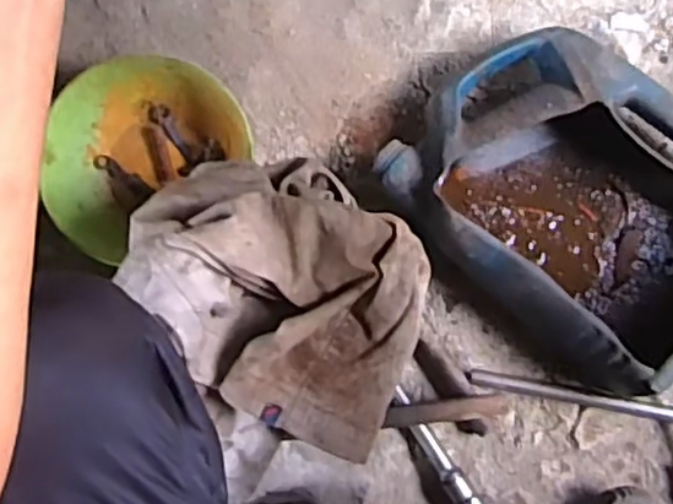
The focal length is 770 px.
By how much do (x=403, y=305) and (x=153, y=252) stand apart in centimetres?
19.8

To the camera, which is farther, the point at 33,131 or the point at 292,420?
the point at 292,420

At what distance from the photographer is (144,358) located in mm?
364

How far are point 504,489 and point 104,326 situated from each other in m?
0.455

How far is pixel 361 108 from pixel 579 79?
0.688ft

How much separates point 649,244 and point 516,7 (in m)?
0.266

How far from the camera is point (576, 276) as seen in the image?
2.358 feet

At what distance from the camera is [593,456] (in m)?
0.690

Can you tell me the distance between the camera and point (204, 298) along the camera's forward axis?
518 millimetres

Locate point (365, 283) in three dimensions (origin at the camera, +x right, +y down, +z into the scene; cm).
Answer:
(2.1, 2.2, 55.9)

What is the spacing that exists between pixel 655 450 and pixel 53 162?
1.972 ft

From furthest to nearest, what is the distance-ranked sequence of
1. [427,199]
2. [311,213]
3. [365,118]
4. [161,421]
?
1. [365,118]
2. [427,199]
3. [311,213]
4. [161,421]

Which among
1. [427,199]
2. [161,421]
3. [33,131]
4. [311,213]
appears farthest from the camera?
[427,199]

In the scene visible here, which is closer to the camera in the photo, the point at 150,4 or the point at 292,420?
the point at 292,420

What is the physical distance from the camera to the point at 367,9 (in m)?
0.767

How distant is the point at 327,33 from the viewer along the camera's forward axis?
2.525 ft

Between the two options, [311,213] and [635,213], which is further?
[635,213]

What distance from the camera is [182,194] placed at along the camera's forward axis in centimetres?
59.2

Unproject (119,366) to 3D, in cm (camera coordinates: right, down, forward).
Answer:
(-9.7, 5.0, 34.9)

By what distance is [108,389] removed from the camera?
344 mm

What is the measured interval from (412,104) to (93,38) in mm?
336

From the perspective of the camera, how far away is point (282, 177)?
2.146 ft

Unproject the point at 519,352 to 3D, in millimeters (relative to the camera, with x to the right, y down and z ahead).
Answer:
(170, 92, 723)
